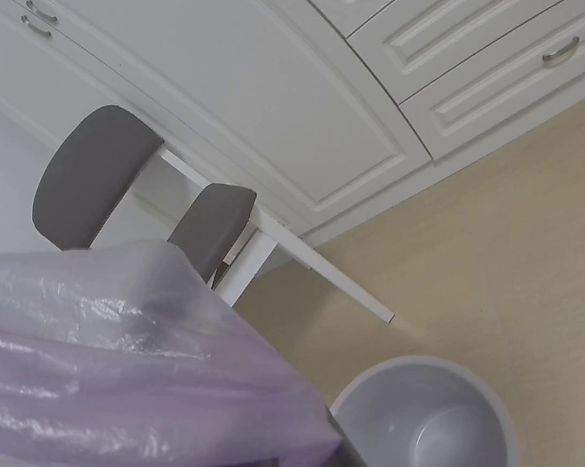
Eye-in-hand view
<question>How far from the camera would you say the spot at pixel column 471, row 239 is?</question>
<answer>approx. 557 millimeters</answer>
<question>Tell me if the spot at pixel column 345, row 395 is beyond 720 millimeters from the camera.</question>
<answer>nope</answer>
<question>Camera-to-spot at pixel column 308, row 317 range?</question>
<answer>approx. 792 millimeters</answer>
